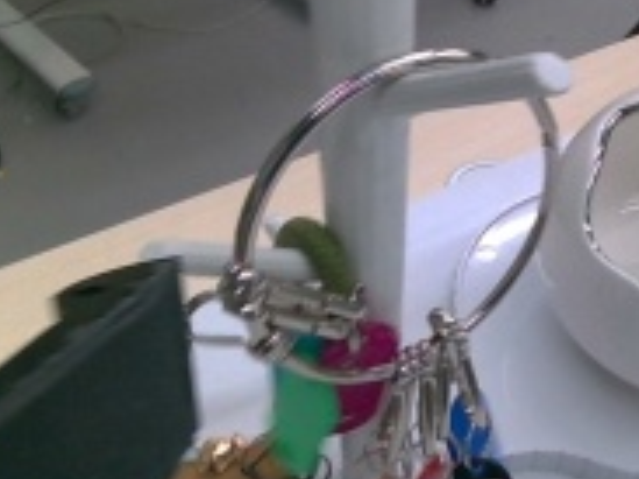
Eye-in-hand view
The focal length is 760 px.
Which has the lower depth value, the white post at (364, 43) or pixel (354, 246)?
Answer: the white post at (364, 43)
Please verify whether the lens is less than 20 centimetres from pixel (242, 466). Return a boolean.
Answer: false
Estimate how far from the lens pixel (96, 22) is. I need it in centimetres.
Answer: 174.1 centimetres
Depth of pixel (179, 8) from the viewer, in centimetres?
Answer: 178.6 centimetres
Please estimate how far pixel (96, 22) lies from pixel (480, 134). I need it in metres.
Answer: 1.451 metres
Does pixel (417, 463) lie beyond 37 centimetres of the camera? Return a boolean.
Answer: false
